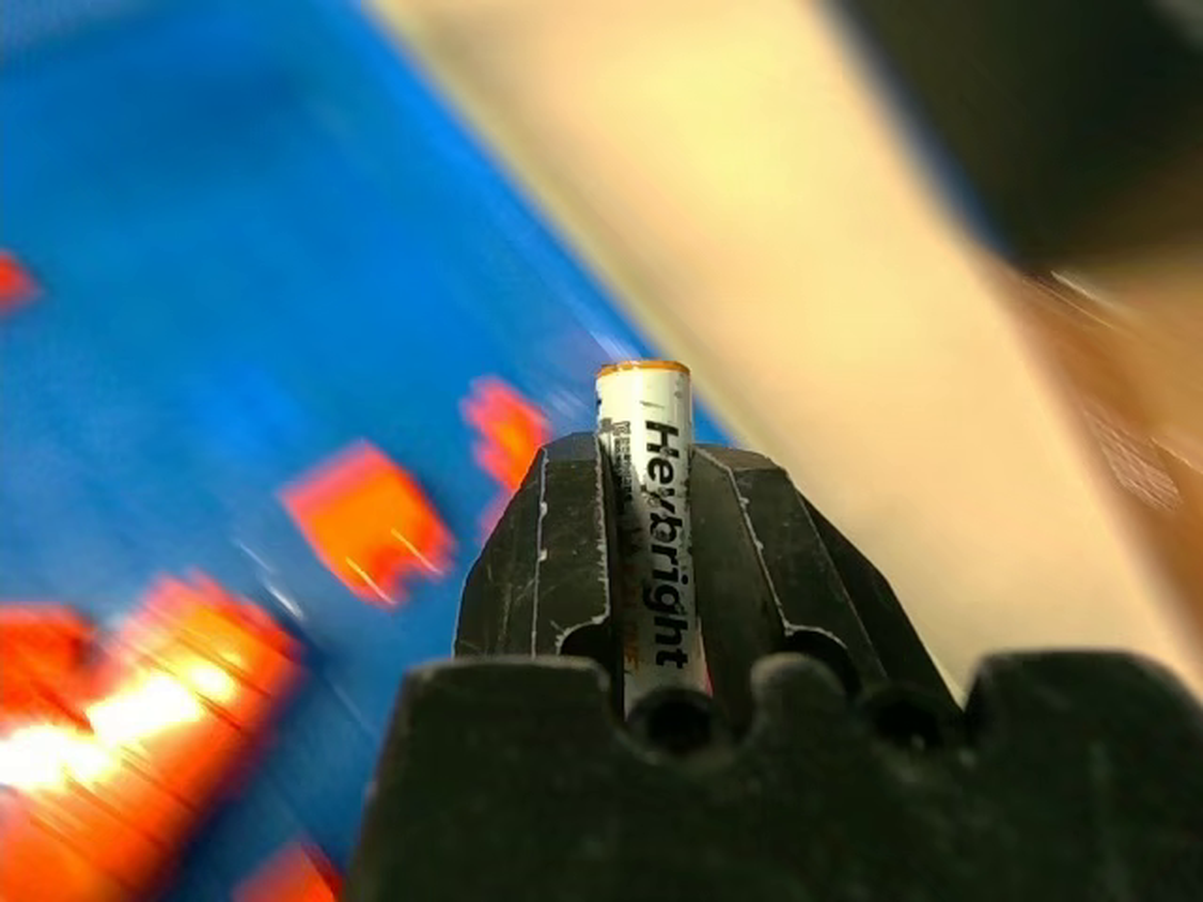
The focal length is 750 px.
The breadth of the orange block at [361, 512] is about 3cm.
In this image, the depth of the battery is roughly 11cm.
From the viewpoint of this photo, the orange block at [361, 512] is 21cm away.
